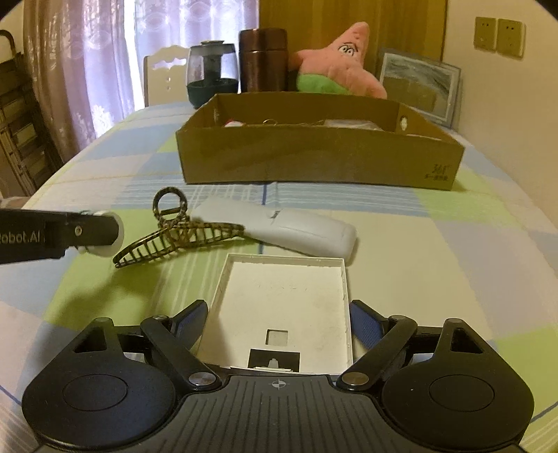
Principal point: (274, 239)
Using the camera axes x right, y down, z forward, what are the x, y, z coordinates of the brown canister in centimetres?
[-3.4, -40.8, 43.9]
How is the white remote positioned relative to the camera? Give its x, y, z in centimetres, where the axes are x right, y down, z forward.
[1.4, -0.8, 19.8]
